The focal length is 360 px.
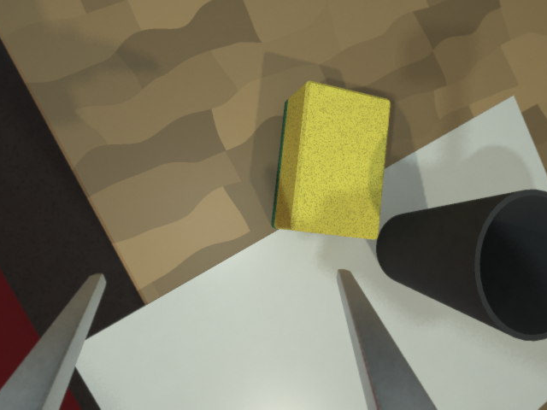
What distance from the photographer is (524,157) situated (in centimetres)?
31.5

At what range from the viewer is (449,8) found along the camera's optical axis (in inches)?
11.66

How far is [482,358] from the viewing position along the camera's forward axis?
29.5cm

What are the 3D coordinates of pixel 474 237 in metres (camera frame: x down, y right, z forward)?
(0.015, 0.096, 0.177)

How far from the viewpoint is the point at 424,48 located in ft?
0.943

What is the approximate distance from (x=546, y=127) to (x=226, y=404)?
344 mm

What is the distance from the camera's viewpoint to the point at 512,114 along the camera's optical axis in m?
0.313

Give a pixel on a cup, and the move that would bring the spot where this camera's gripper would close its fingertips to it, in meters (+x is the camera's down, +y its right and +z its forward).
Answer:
(513, 262), offset (0.014, 0.163, 0.119)

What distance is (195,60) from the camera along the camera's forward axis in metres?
0.231

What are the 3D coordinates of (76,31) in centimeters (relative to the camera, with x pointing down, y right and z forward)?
(-10.4, -11.8, 20.9)

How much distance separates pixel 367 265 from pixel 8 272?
2.842 ft

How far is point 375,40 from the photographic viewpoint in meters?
0.274

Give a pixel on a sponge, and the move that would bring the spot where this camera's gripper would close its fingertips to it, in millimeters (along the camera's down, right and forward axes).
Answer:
(332, 162), offset (-47, 50, 105)

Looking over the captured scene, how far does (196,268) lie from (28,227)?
783mm

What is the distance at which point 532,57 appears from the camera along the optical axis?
0.322m

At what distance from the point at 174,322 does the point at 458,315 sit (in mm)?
217
